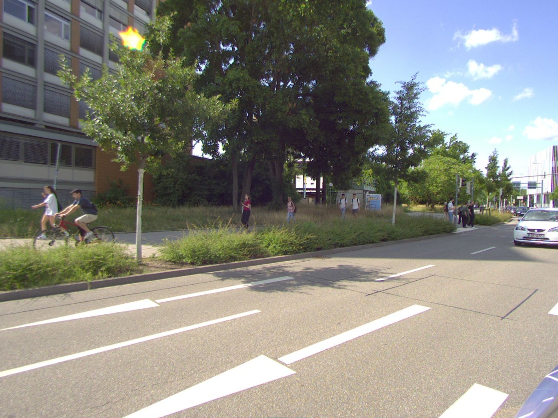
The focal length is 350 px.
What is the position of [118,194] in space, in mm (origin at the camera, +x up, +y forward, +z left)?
(908, 23019, 10702)

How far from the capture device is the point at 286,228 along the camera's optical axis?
10685 millimetres

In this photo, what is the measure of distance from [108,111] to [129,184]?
67.3 feet

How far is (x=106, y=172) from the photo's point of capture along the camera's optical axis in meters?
23.8

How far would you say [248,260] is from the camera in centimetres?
872

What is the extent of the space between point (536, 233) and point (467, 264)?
6457mm

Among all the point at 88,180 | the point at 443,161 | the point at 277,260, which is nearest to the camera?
the point at 277,260

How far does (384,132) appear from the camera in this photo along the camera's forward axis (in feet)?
51.2

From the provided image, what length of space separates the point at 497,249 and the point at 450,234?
578 cm

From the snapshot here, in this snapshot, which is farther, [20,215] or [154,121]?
[20,215]

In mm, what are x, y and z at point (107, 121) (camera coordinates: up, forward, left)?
(1586, 6483, 3223)

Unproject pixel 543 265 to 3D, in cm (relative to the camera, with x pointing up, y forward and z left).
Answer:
(-138, 879, -671)

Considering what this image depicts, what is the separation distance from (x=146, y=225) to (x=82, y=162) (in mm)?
11687

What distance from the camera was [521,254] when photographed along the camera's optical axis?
1073cm

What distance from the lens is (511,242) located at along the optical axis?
14150mm

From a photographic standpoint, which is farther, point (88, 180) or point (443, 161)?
point (443, 161)

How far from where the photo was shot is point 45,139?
20.4m

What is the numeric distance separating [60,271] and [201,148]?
42.4 ft

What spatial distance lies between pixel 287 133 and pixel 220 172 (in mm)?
12476

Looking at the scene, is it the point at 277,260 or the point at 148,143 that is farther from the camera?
the point at 277,260

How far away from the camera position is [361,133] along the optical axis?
19311 mm

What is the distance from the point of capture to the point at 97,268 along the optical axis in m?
6.83

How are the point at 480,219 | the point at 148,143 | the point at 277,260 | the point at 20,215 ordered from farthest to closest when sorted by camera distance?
the point at 480,219 → the point at 20,215 → the point at 277,260 → the point at 148,143
